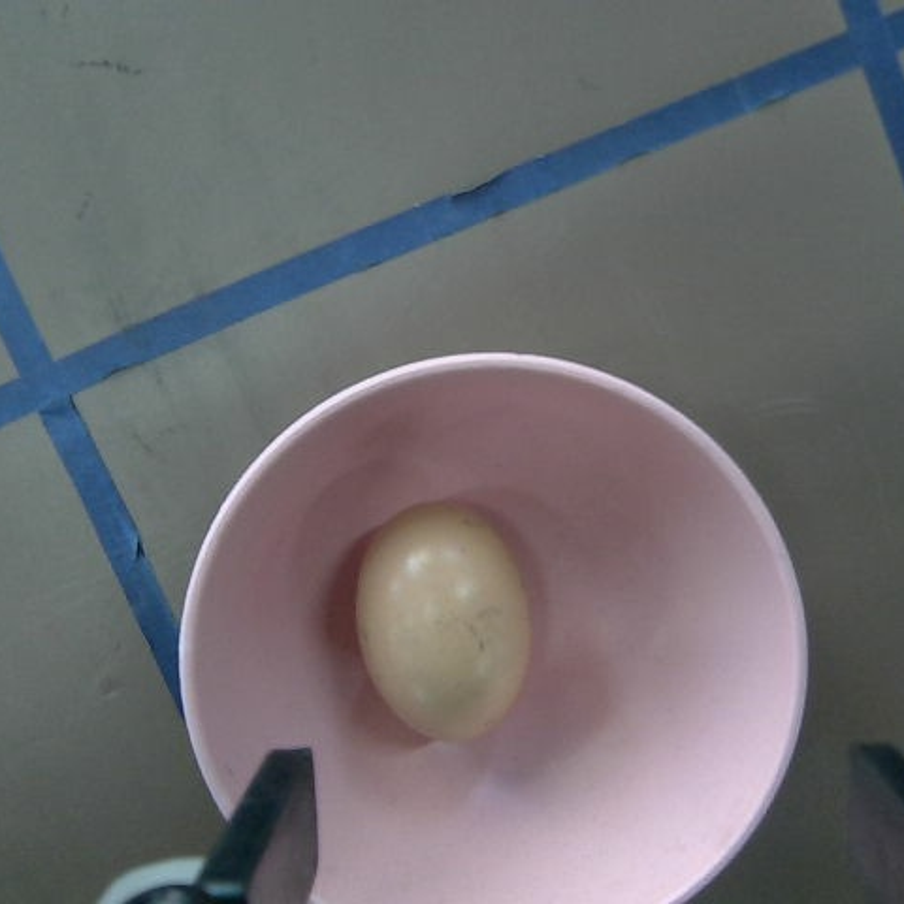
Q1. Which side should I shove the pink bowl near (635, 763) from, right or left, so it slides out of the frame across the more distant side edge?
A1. Right.

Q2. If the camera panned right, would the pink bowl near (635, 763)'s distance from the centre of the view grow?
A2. No.

